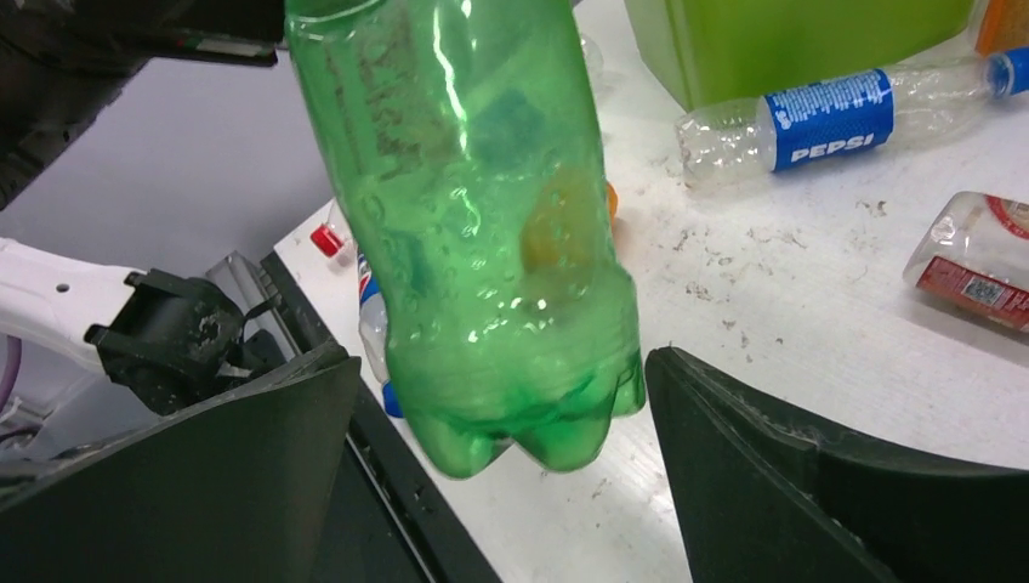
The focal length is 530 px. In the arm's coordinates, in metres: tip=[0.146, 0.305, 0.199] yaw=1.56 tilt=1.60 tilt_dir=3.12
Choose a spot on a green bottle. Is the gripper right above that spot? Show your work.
Green bottle: pixel (444, 84)
Going straight down, the gripper lands at: (500, 355)
Error right in the image: about 0.021 m (measured in the arm's xy plane; from this camera angle, the point appears left of the landing spot)
Error up in the image: about 0.005 m
Image right, in the arm's axes = (cos(yaw), sin(yaw)) = (cos(1.56), sin(1.56)) = (0.011, 1.000)
Image up, in the arm's axes = (-sin(yaw), cos(yaw)) = (-1.000, 0.011)
Move = error right * image right + error up * image up = 0.021 * (0.011, 1.000) + 0.005 * (-1.000, 0.011) = (-0.005, 0.021) m
Target = tip + move = (0.146, 0.305) + (-0.005, 0.021) = (0.141, 0.326) m
Length of the move = sqrt((-0.005)^2 + 0.021^2) = 0.022 m
Lined up (within 0.02 m)? 0.022 >= 0.02, so no
